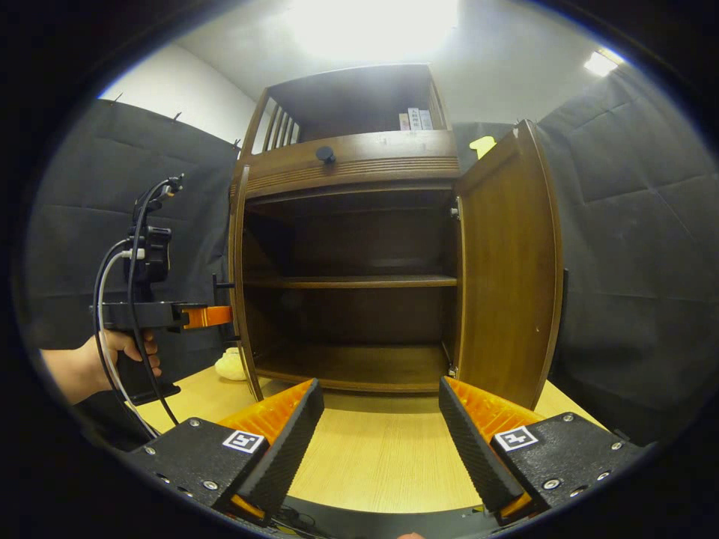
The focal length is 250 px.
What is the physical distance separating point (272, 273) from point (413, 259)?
455 millimetres

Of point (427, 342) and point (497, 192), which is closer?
point (497, 192)

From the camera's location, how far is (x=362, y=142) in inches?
17.93

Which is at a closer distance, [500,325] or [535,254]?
[535,254]

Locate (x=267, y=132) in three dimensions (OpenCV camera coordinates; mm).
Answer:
(-304, -490, 607)

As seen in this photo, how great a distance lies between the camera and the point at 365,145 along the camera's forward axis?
1.489 ft

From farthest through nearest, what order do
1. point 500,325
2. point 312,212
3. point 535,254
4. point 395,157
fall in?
point 312,212
point 395,157
point 500,325
point 535,254

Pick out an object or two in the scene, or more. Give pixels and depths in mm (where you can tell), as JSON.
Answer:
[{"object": "table", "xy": [379, 465]}, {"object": "shoe cabinet", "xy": [349, 161], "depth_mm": 454}]

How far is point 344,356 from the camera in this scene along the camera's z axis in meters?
0.697

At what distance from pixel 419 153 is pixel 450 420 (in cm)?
50.7

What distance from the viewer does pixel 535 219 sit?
0.193 m

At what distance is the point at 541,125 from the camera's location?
68.2 cm

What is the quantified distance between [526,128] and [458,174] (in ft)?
0.845

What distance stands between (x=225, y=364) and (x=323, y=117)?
1.040 metres

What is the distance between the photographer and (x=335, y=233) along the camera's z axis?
824 millimetres

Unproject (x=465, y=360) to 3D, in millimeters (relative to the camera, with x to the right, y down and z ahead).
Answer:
(211, 209, 417)

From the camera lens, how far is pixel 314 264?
843 mm

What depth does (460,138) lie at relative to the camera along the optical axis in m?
1.042
